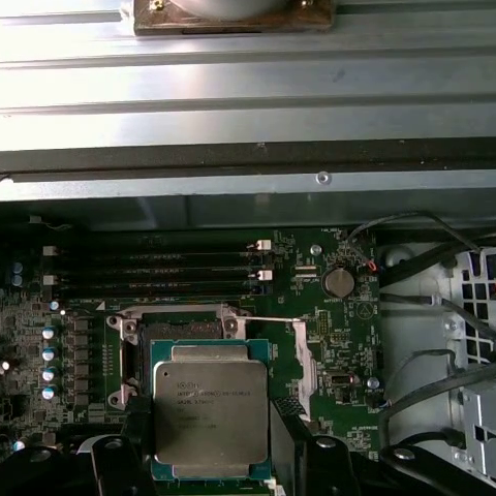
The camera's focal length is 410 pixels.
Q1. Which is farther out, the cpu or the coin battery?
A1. The coin battery.

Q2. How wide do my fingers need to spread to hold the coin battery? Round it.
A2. About 0.02 m.

